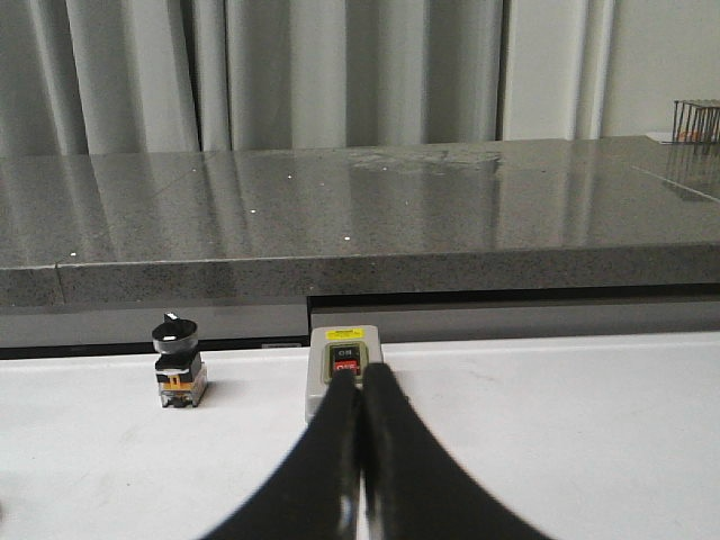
The distance from the camera to point (533, 512) comes out to 34.7 cm.
As far as I can tell, point (456, 127) is 113.6 cm from the camera.
Point (25, 496) is at a depth of 37.0 cm.
The scene depth at point (429, 379) is 48.8 cm.
Between point (295, 108) and point (618, 352), the object deeper in the scene is point (295, 108).
